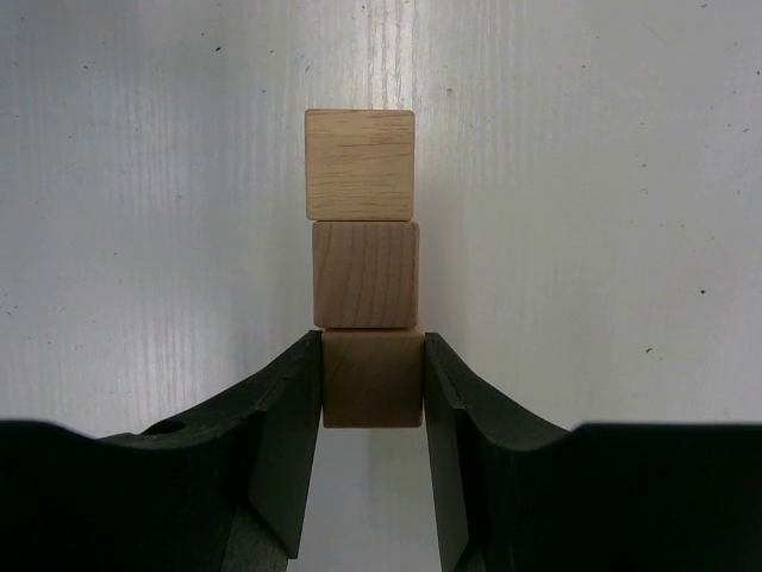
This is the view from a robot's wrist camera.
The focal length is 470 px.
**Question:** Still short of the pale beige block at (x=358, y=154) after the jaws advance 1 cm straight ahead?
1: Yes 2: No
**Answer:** 1: Yes

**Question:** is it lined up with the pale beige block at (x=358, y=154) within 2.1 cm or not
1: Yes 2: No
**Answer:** 2: No

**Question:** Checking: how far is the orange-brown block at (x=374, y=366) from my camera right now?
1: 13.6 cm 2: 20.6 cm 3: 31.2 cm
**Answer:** 1: 13.6 cm

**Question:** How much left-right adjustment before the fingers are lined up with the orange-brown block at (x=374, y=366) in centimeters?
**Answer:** 0.1 cm right

